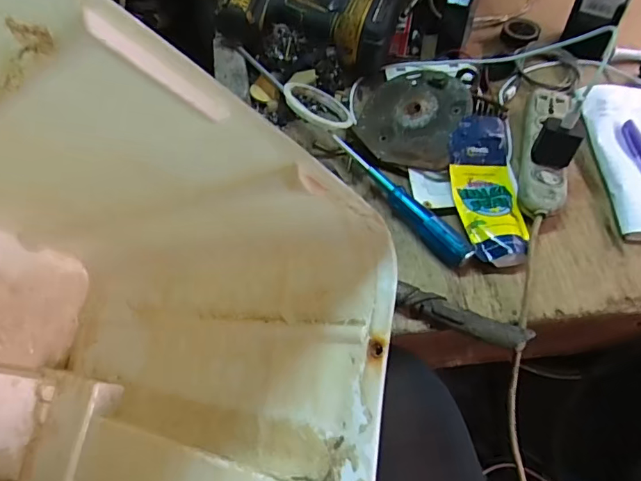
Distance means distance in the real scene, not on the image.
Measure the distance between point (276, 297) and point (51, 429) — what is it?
304 millimetres

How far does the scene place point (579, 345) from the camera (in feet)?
1.69

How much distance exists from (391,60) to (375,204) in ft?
0.78

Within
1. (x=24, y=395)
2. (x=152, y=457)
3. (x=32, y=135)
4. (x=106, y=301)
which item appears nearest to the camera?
(x=32, y=135)

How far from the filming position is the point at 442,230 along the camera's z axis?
1.610 ft

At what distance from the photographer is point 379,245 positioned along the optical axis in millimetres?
342

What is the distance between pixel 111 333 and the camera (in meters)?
0.56

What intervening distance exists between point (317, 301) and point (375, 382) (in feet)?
0.27

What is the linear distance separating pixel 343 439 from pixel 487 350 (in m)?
0.23

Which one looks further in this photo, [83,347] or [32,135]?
[83,347]

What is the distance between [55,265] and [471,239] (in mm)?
488

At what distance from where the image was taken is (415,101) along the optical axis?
0.57 m

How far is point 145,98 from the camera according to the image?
0.799 feet

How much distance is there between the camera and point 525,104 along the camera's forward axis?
592 mm

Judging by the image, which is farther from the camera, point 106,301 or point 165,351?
point 106,301

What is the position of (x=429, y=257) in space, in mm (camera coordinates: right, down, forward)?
(110, 17, 498)

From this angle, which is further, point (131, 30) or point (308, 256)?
point (308, 256)

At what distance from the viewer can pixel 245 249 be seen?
0.44m

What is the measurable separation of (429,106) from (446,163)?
0.08 m

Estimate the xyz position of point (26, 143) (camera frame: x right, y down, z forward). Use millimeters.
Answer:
(-188, -62, 317)

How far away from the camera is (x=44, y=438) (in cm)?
52.0

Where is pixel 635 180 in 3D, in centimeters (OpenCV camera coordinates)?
(32.9, -6.3, 51.8)

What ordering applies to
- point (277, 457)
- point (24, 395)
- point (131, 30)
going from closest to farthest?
point (131, 30) < point (277, 457) < point (24, 395)
